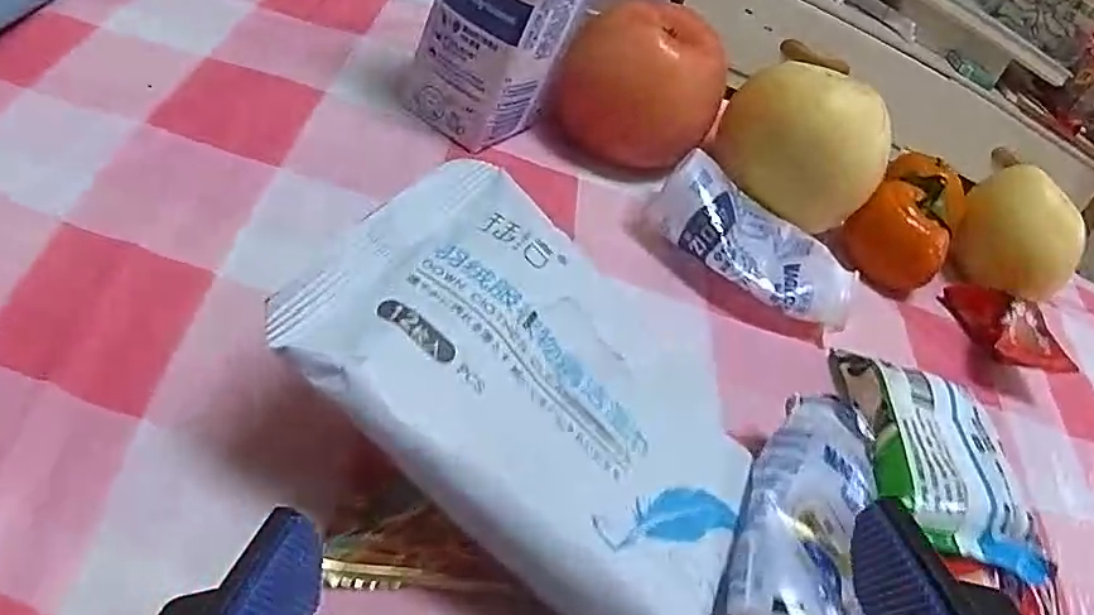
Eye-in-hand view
1. Cutting a taut straight cable from the camera to each object, which object, the red apple or the white wipes packet located at (x=458, y=322), gets the shorter cable?
The white wipes packet.
2. Suppose the white wipes packet located at (x=458, y=322) got nudged directly away from the red apple. Would it move to the left or right in the image?
Left.
3. To crop this photo so the red apple is cut out but the white wipes packet located at (x=458, y=322) stays in, which side should be trimmed: left or right?
Right.
4. For which would a laser rangefinder at the camera measure a shorter light flight time: the white wipes packet located at (x=458, y=322) or the red apple?
The white wipes packet.
5. In a top-to-bottom list of what's in the photo, would the red apple be placed after the white wipes packet located at (x=458, y=322)?
No.
